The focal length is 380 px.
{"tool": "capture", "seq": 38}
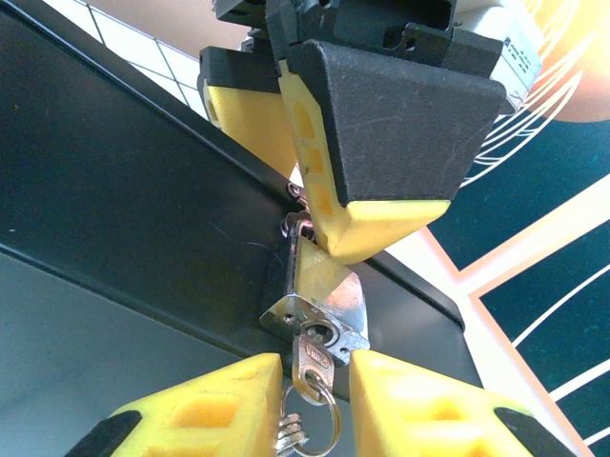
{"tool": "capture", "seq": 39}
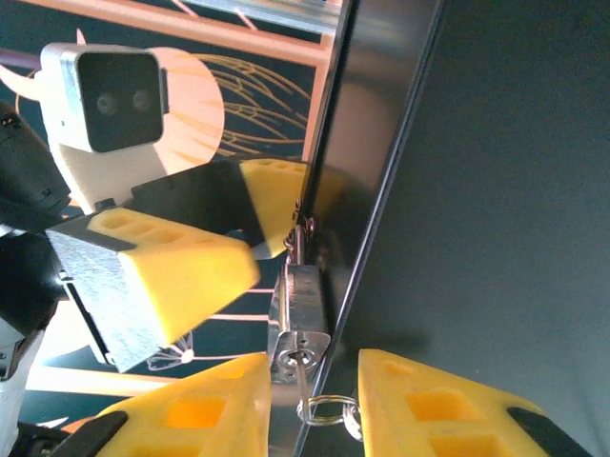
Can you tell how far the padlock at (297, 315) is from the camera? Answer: about 10.7 centimetres
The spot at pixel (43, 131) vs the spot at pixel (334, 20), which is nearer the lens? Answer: the spot at pixel (43, 131)
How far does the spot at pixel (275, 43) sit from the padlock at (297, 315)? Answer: about 75.0 centimetres
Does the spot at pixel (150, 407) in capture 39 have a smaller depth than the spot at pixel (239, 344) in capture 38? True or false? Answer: true
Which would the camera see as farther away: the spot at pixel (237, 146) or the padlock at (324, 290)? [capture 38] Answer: the spot at pixel (237, 146)
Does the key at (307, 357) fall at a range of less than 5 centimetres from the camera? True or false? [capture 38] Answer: false
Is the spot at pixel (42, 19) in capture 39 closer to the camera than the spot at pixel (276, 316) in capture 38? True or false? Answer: false
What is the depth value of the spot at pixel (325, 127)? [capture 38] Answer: about 8.7 centimetres
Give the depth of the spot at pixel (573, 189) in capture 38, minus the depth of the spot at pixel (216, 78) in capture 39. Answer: -25.7 centimetres
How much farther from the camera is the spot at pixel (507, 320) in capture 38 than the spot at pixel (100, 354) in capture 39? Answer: 34.7 centimetres
